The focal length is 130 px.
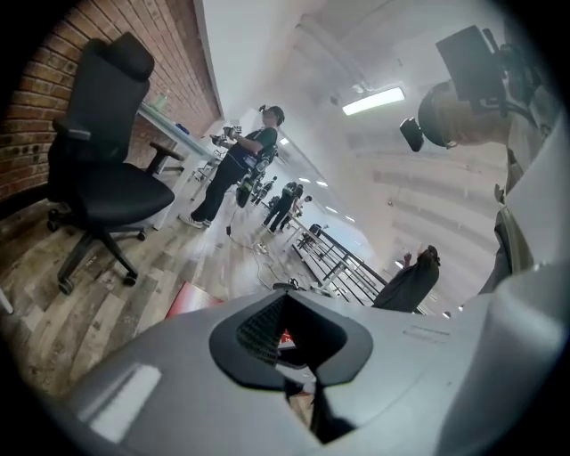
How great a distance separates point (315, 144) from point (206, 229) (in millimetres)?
3162

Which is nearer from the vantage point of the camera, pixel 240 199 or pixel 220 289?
pixel 220 289

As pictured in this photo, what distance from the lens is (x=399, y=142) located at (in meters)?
1.94

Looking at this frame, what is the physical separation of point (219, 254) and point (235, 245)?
41.7 centimetres

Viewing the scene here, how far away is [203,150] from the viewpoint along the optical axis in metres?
0.78

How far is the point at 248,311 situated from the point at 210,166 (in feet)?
13.20

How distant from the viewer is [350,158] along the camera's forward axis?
3.41 m

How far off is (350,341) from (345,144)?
4182 mm

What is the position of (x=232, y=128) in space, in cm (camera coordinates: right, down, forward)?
(-50.0, -95.2, 110.6)

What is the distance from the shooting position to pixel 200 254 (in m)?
1.10

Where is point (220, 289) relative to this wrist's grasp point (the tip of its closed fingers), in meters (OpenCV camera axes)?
(-0.507, 0.454, 0.833)

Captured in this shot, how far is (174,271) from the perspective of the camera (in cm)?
74.8

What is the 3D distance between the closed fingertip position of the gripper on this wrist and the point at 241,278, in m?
1.32

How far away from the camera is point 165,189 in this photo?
561 millimetres

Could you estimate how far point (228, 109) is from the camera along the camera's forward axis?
73.94 inches

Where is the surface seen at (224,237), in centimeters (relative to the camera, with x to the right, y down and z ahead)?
(-78.4, 15.7, 169.8)

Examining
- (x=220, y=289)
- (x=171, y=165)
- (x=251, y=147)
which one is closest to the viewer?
(x=220, y=289)

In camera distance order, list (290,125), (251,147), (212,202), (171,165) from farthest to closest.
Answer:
(290,125) → (171,165) → (212,202) → (251,147)

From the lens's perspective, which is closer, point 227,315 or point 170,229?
point 227,315

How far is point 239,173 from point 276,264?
4.978 feet

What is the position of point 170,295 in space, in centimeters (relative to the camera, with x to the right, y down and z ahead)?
(-66.5, 41.0, 59.8)

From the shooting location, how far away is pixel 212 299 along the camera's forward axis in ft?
0.85

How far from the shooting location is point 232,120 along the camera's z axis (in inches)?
91.89

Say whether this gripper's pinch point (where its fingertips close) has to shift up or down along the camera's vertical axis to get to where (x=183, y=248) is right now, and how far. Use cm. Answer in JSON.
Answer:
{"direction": "down", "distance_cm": 14.5}

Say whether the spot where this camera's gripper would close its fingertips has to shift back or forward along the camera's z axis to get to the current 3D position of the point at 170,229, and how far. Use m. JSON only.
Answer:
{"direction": "forward", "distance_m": 0.902}

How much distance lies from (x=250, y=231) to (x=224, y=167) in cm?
158.2

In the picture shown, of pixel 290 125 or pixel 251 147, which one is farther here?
pixel 290 125
